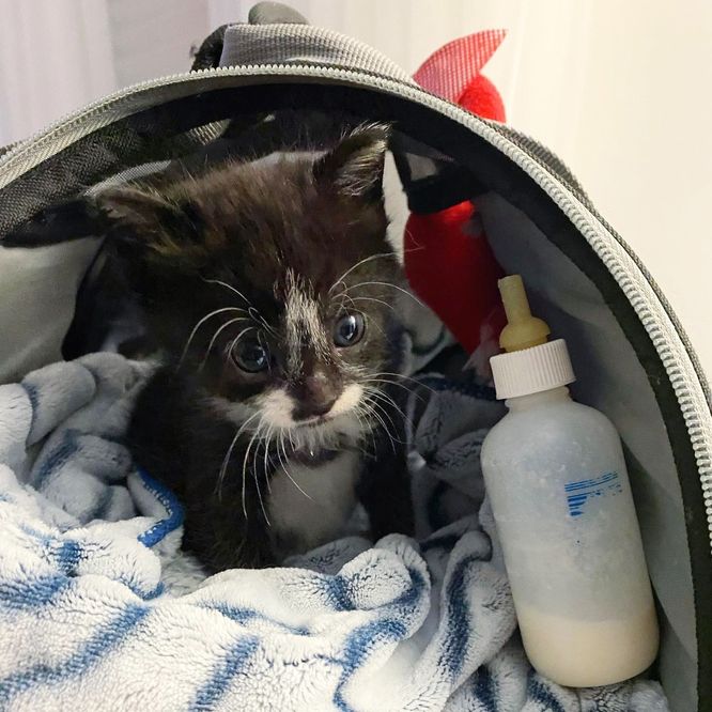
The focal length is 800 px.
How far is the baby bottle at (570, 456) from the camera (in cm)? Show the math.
Edge pixels: (508, 276), (607, 686)
True size ≈ 10.7 cm
Size in pixels = √((607 - 508)² + (686 - 276)²) = 422 px
Depth = focal length × true size / size in pixels = 800 × 10.7 / 422 = 20.3 cm
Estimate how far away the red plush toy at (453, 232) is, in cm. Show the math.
Edge pixels: (470, 33), (470, 354)
True size ≈ 10.8 cm
Size in pixels = 354 - 33 = 321 px
Depth = focal length × true size / size in pixels = 800 × 10.8 / 321 = 26.9 cm
